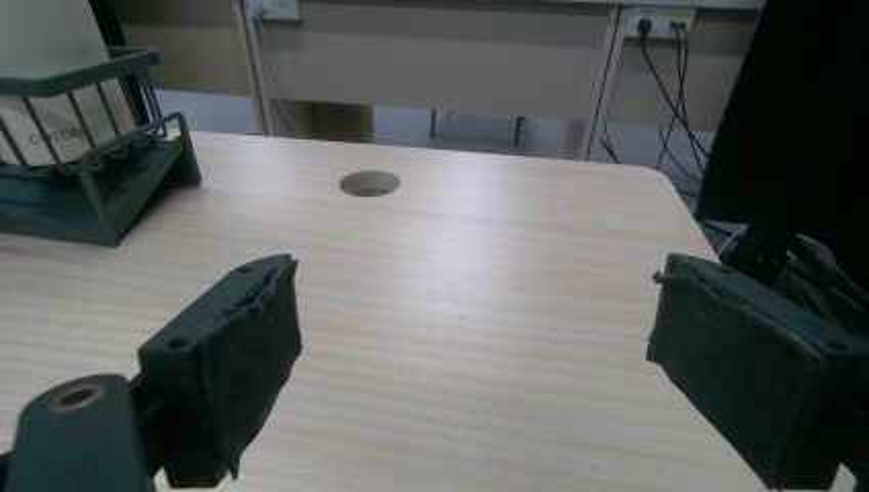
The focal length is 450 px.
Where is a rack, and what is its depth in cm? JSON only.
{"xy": [76, 199], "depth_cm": 29.6}
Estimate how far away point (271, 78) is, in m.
1.62
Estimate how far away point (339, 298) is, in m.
0.25
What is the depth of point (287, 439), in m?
0.18
